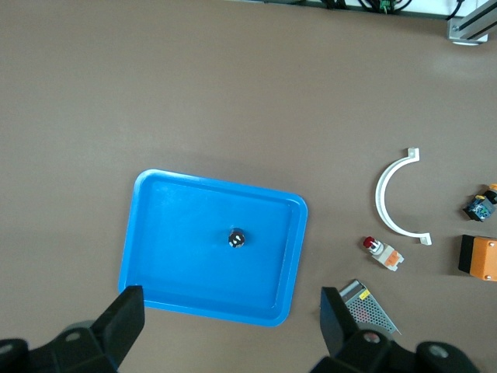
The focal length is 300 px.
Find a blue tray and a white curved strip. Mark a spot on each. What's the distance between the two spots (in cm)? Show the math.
Blue tray: at (178, 256), depth ≈ 60.0 cm
White curved strip: at (413, 151), depth ≈ 59.5 cm
Offset across the image ≈ 51.1 cm
Depth offset = 60.0 - 59.5 = 0.5 cm
Straight-line distance = sqrt(offset across the image^2 + depth offset^2) = sqrt(51.1^2 + 0.5^2) = 51.1 cm
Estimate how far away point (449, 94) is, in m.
0.61
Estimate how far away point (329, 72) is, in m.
0.60
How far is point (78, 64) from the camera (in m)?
0.58
